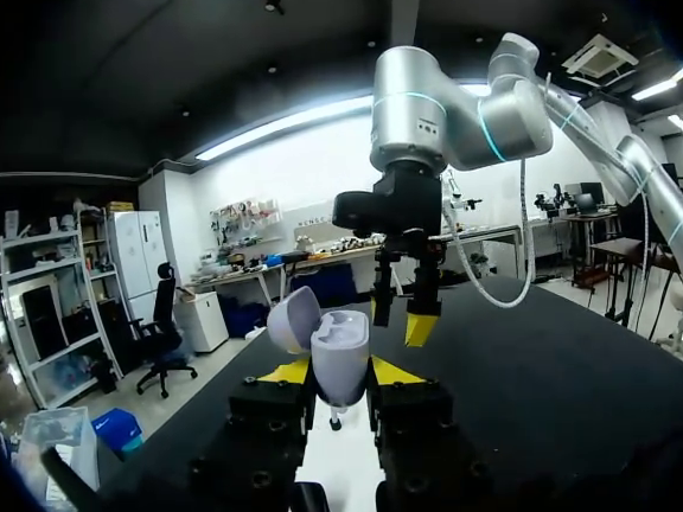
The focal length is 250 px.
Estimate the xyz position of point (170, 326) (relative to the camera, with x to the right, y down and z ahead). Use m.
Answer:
(-1.551, 0.622, 1.809)

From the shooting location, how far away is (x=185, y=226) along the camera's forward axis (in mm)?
3195

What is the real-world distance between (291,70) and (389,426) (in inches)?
136.14

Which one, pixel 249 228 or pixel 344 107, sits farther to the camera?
pixel 249 228

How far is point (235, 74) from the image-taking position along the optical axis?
2.267 m

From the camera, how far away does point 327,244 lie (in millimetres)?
3061

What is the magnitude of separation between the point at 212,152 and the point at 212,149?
6.9 cm

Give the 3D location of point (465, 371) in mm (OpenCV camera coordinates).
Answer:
(161, 149, 271)

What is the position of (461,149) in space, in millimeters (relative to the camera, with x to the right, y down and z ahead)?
(159, -142, 284)

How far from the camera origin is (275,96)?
262.5cm

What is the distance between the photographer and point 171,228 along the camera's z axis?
9.543 ft

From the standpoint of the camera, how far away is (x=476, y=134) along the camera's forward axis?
10.00 inches

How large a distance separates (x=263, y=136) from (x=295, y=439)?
3706mm

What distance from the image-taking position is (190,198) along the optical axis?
11.112 feet

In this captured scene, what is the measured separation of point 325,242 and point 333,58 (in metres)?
2.392

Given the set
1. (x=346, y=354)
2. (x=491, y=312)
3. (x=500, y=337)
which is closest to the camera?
(x=346, y=354)

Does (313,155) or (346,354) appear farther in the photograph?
(313,155)

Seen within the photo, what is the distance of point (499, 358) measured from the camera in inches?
10.62

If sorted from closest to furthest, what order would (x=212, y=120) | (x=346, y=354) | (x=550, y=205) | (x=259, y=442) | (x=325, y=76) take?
(x=259, y=442) → (x=346, y=354) → (x=550, y=205) → (x=325, y=76) → (x=212, y=120)

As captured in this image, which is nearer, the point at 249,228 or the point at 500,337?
the point at 500,337

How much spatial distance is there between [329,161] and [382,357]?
10.024 ft

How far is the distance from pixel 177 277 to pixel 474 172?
4124 mm

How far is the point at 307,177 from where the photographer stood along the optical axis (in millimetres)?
3145
